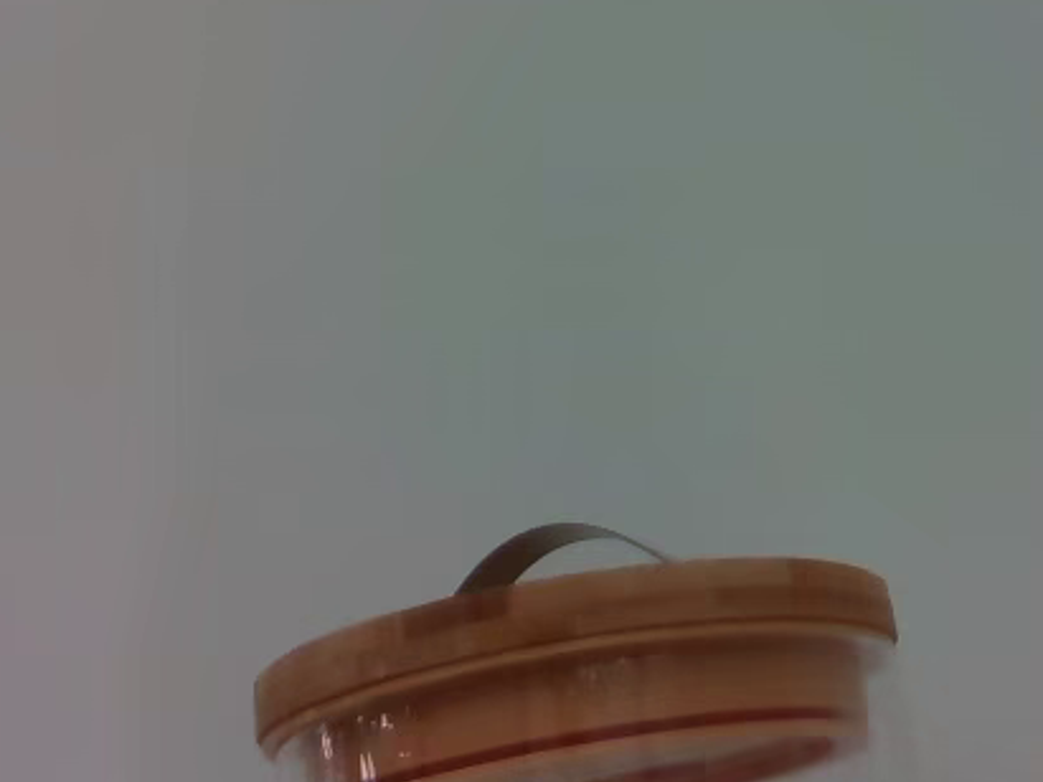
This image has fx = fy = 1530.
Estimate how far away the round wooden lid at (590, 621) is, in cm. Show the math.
Physical size ≈ 13.3 cm
Edges: (257, 682), (864, 571)
Size in the image = √((864 − 257)² + (682 − 571)²) = 617 px
Depth = focal length × physical size / size in the image = 1530 × 13.3 / 617 = 33.0 cm
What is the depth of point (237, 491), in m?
0.547
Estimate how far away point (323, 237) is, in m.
0.549
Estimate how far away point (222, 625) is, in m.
0.540
